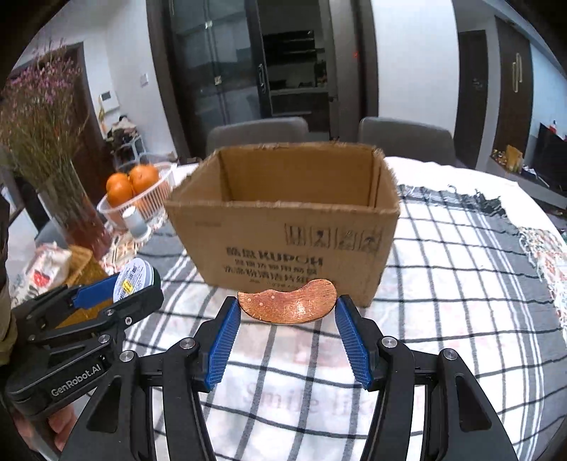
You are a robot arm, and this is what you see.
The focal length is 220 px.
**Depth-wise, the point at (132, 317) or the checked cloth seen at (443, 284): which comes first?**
The point at (132, 317), I think.

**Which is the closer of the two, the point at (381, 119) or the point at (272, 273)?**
That would be the point at (272, 273).

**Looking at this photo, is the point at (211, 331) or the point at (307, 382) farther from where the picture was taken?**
The point at (307, 382) is farther.

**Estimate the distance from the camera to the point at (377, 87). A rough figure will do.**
It's 1.01 metres away.

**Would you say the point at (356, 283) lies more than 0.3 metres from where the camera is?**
No.

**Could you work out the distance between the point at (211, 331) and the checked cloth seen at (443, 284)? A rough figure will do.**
Approximately 0.32 metres.

